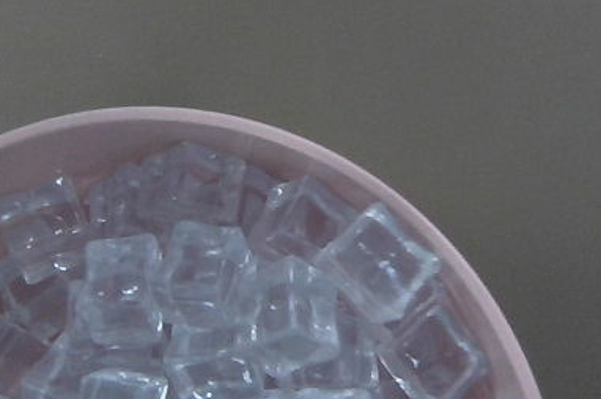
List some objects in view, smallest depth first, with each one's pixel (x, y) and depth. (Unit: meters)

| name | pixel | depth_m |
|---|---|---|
| clear ice cube | [373, 263] | 0.187 |
| clear ice cube | [354, 365] | 0.201 |
| clear ice cube | [288, 310] | 0.201 |
| clear ice cube | [117, 305] | 0.203 |
| clear ice cube | [197, 275] | 0.204 |
| clear ice cube | [299, 217] | 0.205 |
| clear ice cube | [189, 181] | 0.211 |

